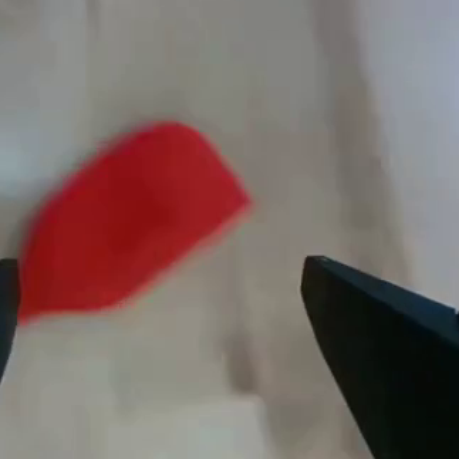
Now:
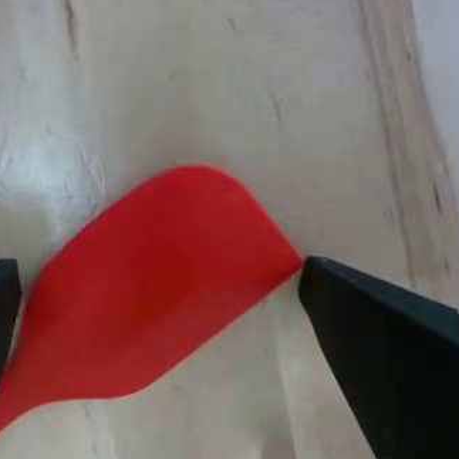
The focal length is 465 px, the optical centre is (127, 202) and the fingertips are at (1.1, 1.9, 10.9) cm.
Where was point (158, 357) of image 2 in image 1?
[137, 279]
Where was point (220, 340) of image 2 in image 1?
[188, 266]
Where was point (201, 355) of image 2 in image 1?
[173, 278]
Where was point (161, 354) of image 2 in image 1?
[140, 277]
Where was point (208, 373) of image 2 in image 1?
[180, 292]
